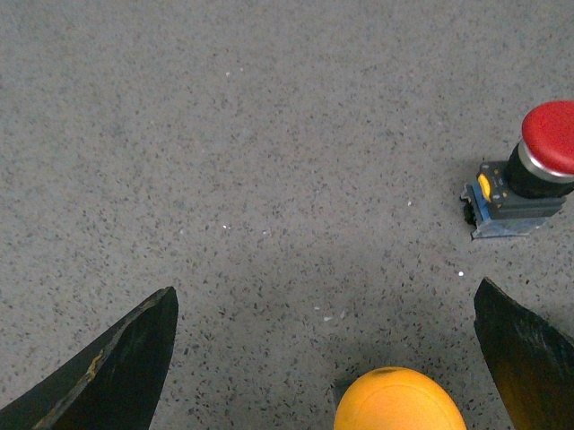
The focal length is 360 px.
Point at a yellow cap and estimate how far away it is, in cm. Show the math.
Pixel: (399, 401)
Opposite edges: (342, 398), (450, 398)
Size in pixels = 450 - 342 = 108 px
Actual size ~ 3.2 cm
Depth = focal length * actual size / size in pixels = 360 * 3.2 / 108 = 10.7 cm
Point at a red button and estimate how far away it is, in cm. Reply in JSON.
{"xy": [545, 142], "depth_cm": 14.5}
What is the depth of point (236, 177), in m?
0.233
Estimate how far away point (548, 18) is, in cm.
29.3
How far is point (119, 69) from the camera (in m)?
0.290
